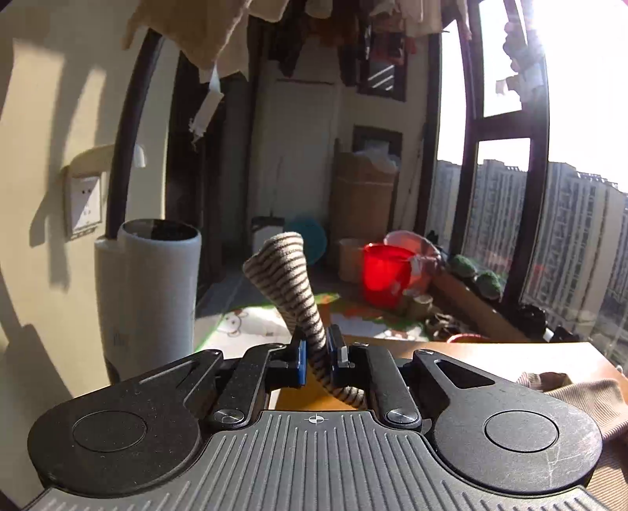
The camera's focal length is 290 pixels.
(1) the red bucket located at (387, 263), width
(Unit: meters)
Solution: 0.289 m or so.
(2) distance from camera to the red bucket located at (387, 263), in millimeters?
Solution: I'd estimate 1626 mm.
